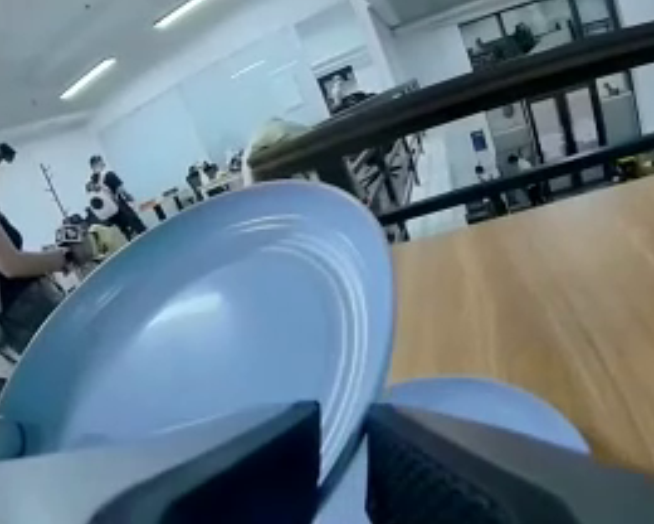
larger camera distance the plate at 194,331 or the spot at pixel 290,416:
The plate at 194,331.
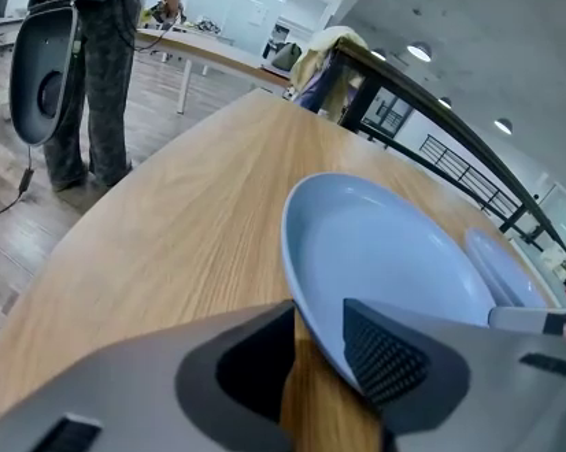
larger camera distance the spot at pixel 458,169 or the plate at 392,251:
The spot at pixel 458,169.
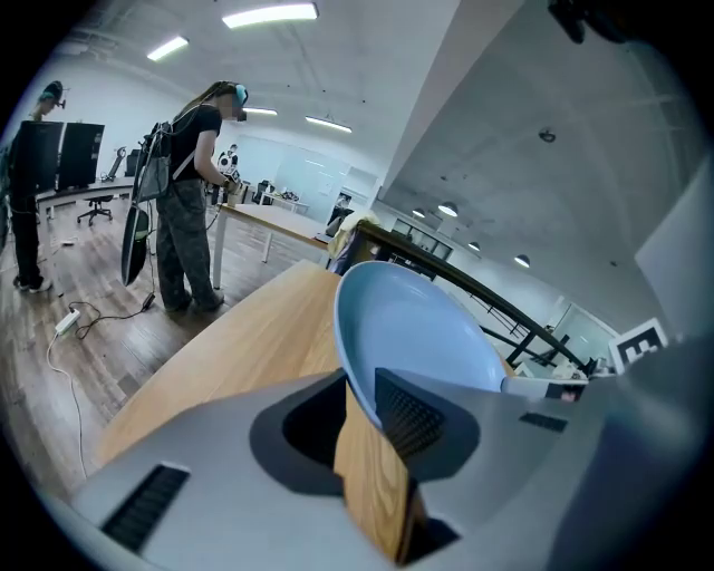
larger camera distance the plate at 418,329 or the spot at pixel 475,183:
The spot at pixel 475,183.
